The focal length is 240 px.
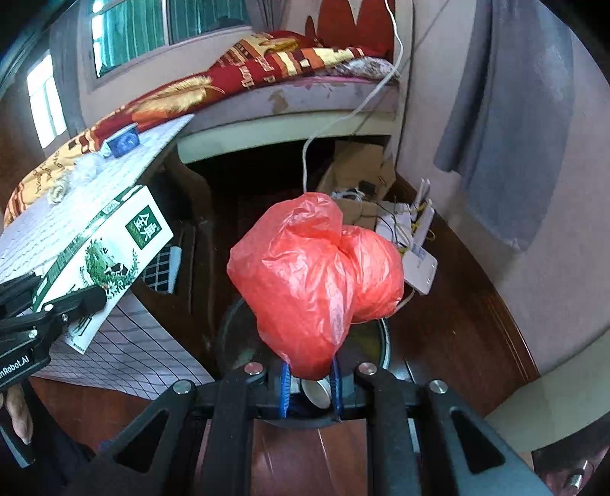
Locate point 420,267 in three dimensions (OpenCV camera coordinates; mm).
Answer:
(329, 14, 628)

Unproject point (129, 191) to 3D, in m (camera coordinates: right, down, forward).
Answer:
(-0.140, -0.056, 0.139)

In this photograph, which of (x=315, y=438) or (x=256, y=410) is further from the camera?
(x=315, y=438)

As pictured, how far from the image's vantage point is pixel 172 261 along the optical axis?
615mm

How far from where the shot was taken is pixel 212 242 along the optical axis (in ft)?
2.184

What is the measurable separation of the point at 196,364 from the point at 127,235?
0.320 meters

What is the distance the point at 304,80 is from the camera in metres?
0.559

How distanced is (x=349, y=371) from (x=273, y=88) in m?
0.742

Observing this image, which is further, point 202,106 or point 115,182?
point 202,106

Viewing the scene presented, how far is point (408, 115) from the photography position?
0.703m

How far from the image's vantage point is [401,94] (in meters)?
0.639

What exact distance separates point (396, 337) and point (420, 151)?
2.144 feet

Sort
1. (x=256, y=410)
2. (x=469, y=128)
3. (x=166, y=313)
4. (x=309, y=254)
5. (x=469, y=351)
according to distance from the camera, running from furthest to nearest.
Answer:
(x=469, y=351), (x=469, y=128), (x=166, y=313), (x=309, y=254), (x=256, y=410)

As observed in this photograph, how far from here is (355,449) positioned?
1.230 feet

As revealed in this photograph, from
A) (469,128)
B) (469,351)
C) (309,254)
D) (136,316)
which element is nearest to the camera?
(309,254)

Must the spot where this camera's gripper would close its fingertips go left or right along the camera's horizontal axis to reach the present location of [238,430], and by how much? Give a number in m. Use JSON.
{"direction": "left", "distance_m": 0.019}

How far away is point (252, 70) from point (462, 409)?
788 mm

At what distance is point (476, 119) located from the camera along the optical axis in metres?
0.318

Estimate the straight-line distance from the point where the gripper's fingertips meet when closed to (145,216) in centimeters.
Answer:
14.4

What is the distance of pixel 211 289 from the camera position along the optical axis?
54.8 centimetres

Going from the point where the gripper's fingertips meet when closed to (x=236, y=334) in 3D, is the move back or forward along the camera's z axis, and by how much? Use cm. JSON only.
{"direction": "forward", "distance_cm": 21.0}

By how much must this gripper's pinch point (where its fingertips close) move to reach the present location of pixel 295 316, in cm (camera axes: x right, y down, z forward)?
(-0.5, -1.7, -4.7)

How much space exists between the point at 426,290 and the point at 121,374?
0.823 metres

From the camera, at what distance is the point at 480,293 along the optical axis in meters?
0.564

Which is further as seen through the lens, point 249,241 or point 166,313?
point 166,313

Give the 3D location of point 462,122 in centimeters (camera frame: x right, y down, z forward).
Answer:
(32.1, -29.1, 34.1)

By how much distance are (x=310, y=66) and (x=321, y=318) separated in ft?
2.493
